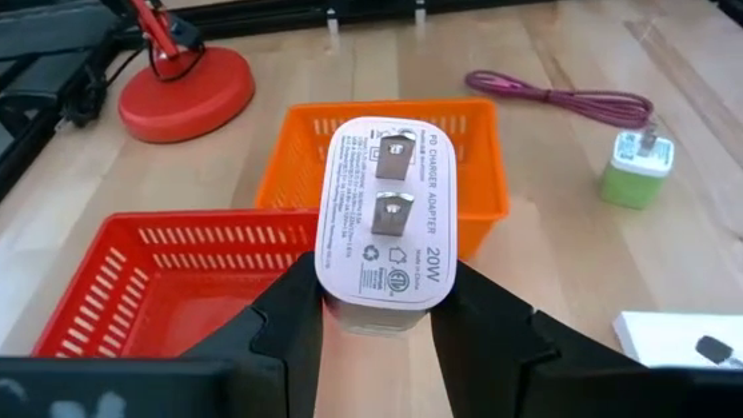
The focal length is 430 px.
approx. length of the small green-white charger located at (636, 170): 5.8 centimetres
